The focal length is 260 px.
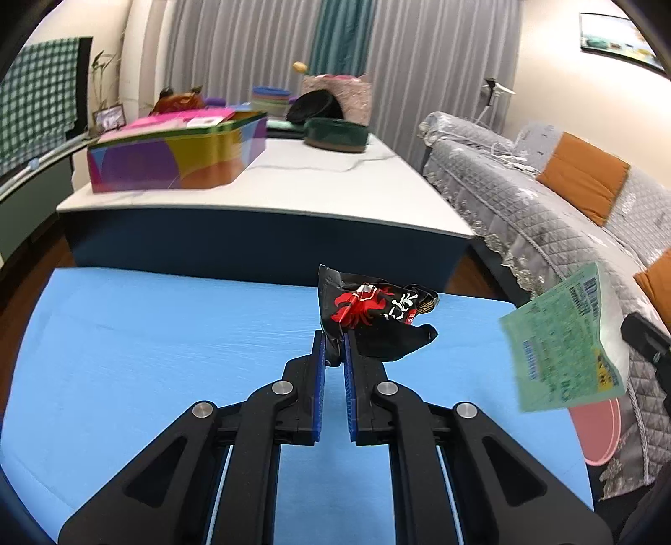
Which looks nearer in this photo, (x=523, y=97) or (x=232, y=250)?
(x=232, y=250)

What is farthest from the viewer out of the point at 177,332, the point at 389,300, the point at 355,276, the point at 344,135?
the point at 344,135

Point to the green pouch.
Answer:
(566, 344)

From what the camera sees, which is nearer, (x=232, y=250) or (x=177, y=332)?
(x=177, y=332)

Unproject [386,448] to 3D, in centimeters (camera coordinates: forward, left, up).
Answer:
(17.3, -4.1, -14.2)

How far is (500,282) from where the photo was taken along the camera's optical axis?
829 millimetres

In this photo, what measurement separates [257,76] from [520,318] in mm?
2119

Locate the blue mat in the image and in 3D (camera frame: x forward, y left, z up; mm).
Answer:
(168, 336), at (217, 171, -63)

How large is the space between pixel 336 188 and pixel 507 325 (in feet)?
0.81

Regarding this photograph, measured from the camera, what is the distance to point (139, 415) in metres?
0.15

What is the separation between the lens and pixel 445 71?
1.46 m

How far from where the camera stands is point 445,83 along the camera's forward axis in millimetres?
1538

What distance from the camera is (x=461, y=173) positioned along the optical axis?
3.593 ft

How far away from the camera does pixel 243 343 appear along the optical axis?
231mm

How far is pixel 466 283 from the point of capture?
91.4cm

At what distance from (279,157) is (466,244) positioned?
317 millimetres

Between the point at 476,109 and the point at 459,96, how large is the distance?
0.604 feet

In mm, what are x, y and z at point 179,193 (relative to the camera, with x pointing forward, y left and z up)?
(245, 179, 91)

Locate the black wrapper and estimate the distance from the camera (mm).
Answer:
(373,321), 114 mm

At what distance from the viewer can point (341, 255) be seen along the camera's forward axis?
0.916 ft
